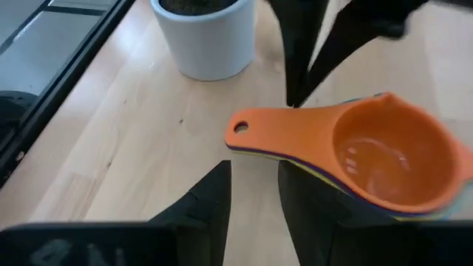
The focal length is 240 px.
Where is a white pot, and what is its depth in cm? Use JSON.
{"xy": [211, 38], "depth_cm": 20.3}
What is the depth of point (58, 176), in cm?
21.3
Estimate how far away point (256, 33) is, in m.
0.284
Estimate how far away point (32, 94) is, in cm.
26.2
